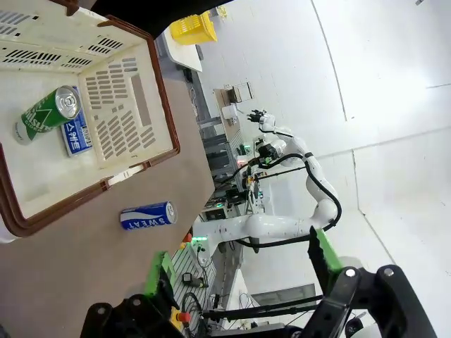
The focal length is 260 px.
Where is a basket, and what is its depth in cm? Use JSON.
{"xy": [120, 105], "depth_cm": 49.4}
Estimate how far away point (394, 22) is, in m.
2.963
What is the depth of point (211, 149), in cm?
298.9
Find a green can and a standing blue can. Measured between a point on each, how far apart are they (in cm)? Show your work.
Green can: pixel (48, 113), depth ≈ 28.2 cm
Standing blue can: pixel (148, 216), depth ≈ 54.6 cm
Gap in the image plane ≈ 19.1 cm
Depth gap = 54.6 - 28.2 = 26.4 cm
Total distance = √(gap in the image plane² + depth gap²) = √(19.1² + 26.4²) = 32.6 cm
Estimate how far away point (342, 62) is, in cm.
346.7
